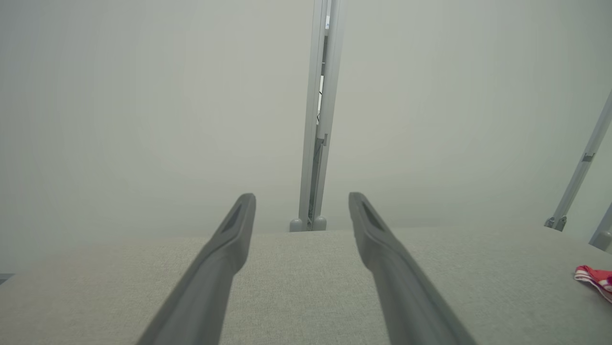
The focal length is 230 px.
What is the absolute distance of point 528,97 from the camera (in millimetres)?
709

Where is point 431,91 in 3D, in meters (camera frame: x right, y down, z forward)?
(0.362, -0.263, 0.664)

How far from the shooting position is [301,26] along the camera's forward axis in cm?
55.6

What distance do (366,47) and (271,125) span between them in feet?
1.047

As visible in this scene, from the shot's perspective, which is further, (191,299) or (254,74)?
(254,74)

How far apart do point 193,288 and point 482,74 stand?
2.905 ft

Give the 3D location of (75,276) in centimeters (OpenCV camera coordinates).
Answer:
(-31.1, 12.6, 29.9)

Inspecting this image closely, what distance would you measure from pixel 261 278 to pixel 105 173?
571 mm

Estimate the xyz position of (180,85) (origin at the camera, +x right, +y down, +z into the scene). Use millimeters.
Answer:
(-306, -238, 558)

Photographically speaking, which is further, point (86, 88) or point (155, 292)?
point (86, 88)

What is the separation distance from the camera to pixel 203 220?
2.251 ft

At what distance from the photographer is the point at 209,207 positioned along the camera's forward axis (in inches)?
26.59

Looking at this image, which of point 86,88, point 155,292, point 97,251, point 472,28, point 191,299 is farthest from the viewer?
point 472,28

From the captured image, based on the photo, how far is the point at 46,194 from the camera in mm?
591

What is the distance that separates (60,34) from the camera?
0.480 m

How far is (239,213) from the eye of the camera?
0.092 m

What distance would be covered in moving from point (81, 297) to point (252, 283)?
20.4 cm

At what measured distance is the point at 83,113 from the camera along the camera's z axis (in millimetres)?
543

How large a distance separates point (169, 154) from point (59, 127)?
0.263m

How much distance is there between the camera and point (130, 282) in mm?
296

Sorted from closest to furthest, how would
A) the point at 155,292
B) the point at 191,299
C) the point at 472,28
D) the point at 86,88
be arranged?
the point at 191,299 < the point at 155,292 < the point at 86,88 < the point at 472,28

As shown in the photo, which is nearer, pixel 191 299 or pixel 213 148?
pixel 191 299

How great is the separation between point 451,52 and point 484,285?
613mm
